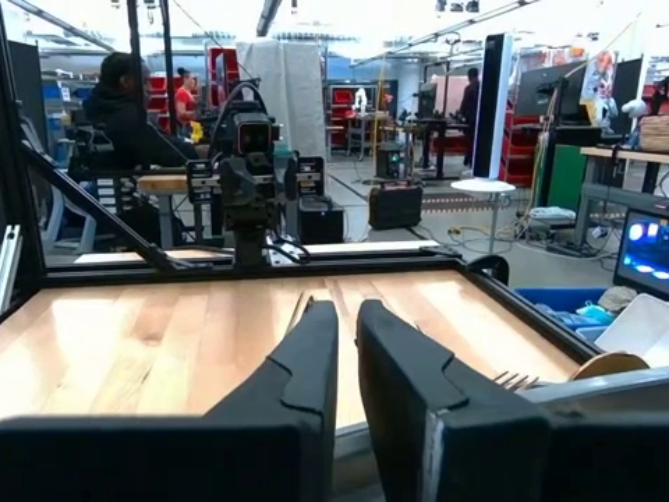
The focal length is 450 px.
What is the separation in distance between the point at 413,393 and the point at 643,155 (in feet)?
12.42

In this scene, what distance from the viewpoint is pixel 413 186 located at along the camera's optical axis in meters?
4.28

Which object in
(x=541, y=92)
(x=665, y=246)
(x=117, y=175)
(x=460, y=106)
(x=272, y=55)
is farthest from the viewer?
(x=460, y=106)

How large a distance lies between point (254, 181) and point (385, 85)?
5112mm

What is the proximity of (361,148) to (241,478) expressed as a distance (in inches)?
211.91

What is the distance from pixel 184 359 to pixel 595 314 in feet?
7.67

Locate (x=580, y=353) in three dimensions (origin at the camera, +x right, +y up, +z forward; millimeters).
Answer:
(274, -115, 532)

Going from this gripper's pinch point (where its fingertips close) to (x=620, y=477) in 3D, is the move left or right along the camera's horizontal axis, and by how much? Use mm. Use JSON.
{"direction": "right", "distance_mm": 21}

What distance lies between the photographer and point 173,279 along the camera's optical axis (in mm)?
758

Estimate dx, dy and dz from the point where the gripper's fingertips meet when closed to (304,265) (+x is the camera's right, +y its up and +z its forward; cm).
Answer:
(-5.6, -0.7, 68.8)

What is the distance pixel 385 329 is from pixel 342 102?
5.44m

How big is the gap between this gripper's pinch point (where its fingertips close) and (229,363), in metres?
0.44

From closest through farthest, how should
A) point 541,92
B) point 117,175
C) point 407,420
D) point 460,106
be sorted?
point 407,420
point 117,175
point 541,92
point 460,106

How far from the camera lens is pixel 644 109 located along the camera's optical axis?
3.46 metres

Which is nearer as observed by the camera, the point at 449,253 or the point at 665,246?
the point at 449,253

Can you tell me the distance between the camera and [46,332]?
0.57 metres

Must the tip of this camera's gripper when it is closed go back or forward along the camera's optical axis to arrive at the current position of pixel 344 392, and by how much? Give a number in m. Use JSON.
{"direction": "forward", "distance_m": 0.356}

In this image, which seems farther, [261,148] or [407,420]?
[261,148]

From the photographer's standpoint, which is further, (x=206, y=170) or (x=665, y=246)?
(x=665, y=246)

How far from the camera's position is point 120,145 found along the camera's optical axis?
6.823 feet

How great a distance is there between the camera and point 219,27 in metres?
4.75

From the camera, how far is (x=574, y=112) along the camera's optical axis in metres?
4.24

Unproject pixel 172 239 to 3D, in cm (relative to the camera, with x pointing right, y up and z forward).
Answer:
(-78.8, 5.7, 216.1)

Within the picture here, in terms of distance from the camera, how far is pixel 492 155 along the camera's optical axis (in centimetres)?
355.8

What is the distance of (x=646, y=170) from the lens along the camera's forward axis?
3685 millimetres

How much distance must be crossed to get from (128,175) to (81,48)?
339.3 cm

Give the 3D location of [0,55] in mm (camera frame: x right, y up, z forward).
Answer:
(-483, 284, 621)
